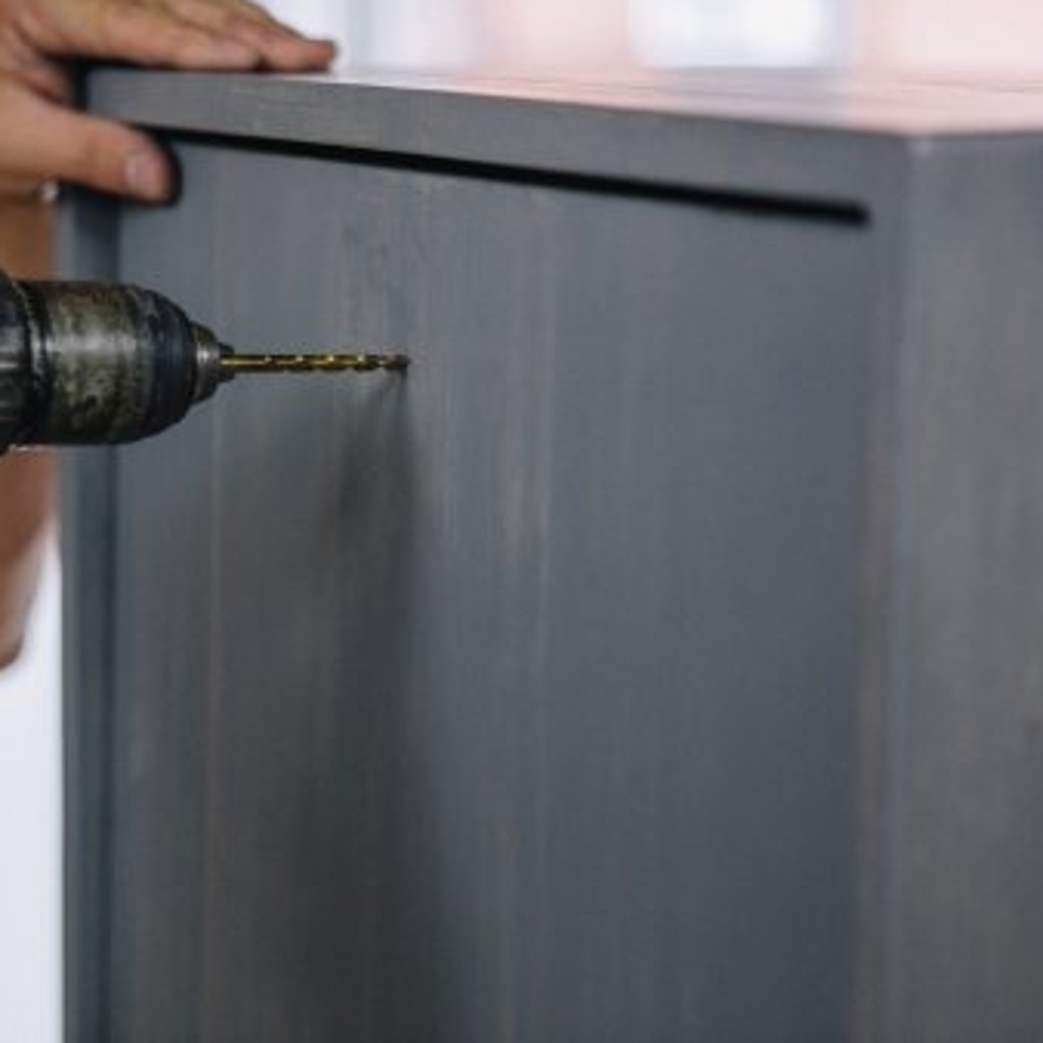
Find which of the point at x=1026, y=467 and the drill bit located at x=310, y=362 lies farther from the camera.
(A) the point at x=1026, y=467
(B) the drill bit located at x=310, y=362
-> (B) the drill bit located at x=310, y=362
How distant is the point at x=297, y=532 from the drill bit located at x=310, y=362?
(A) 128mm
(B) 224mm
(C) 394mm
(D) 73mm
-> (D) 73mm
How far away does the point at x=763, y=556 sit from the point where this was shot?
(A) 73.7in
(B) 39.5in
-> (B) 39.5in
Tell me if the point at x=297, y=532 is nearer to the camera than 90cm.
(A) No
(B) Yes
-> (A) No
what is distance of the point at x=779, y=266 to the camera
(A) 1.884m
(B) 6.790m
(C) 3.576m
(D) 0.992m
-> (D) 0.992m
